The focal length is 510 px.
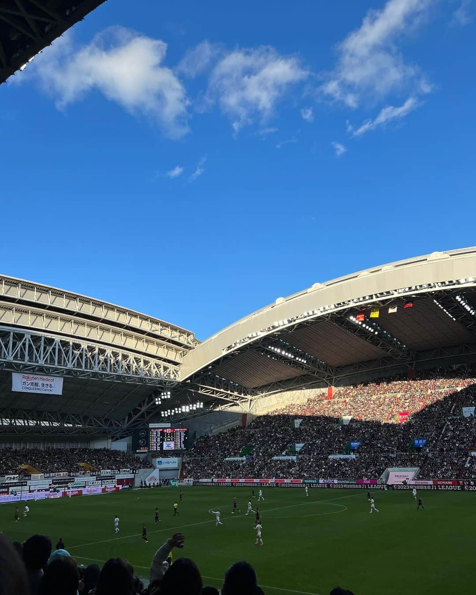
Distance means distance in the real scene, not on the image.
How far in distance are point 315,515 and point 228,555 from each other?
49.3ft

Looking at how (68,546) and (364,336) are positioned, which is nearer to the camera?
(68,546)

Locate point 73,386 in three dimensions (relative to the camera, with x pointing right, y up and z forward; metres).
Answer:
(-23.02, -12.48, 71.56)

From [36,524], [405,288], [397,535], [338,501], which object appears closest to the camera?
[397,535]

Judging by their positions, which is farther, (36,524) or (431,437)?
(431,437)

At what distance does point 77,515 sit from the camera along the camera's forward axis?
4488cm

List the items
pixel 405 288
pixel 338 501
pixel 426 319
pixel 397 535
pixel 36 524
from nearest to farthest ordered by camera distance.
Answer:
pixel 397 535, pixel 36 524, pixel 338 501, pixel 405 288, pixel 426 319

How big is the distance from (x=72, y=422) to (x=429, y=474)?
52.0 meters

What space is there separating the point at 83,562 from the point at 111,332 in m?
48.8

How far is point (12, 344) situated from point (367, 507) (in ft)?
136

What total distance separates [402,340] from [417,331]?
376 centimetres

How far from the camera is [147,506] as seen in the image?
50.6 m

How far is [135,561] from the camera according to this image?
24.9 meters

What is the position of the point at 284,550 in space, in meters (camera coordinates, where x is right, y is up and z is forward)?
(2.39, -13.10, 26.53)

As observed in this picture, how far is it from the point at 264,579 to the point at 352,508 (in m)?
23.1

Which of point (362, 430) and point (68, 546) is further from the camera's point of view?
point (362, 430)

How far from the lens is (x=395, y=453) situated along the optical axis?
64062 mm

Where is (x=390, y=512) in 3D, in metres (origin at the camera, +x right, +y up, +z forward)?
(11.29, -15.96, 37.94)

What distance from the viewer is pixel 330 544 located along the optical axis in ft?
89.0

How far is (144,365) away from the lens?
72938 mm

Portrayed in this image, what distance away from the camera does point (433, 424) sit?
68062mm

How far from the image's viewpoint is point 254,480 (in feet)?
230

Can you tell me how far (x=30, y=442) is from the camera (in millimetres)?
79750
